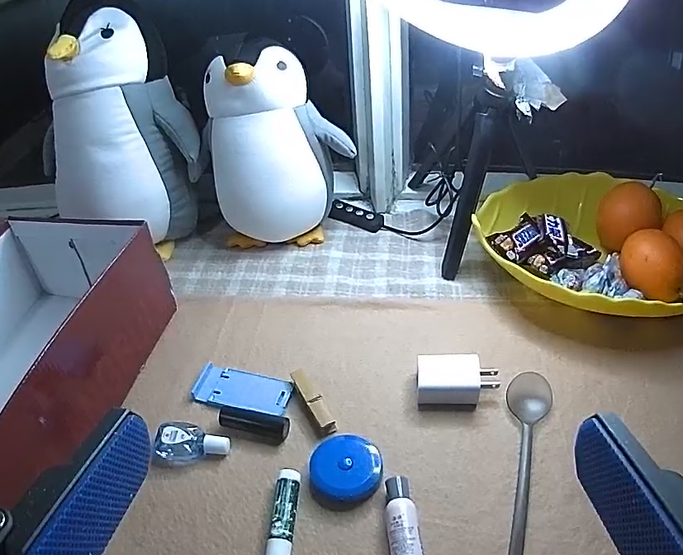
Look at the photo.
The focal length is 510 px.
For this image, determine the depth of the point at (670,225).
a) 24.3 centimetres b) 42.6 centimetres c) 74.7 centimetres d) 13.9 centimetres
b
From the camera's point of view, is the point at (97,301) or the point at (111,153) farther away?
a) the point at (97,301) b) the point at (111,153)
b
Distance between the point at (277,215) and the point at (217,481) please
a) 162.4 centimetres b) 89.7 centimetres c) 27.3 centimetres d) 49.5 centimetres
c
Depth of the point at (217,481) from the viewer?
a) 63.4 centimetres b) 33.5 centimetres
b
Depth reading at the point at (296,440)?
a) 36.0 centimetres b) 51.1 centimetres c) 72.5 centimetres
a
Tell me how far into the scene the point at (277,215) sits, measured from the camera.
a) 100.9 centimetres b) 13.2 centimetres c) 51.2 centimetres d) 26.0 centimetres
c
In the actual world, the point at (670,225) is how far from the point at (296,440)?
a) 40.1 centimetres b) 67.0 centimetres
a
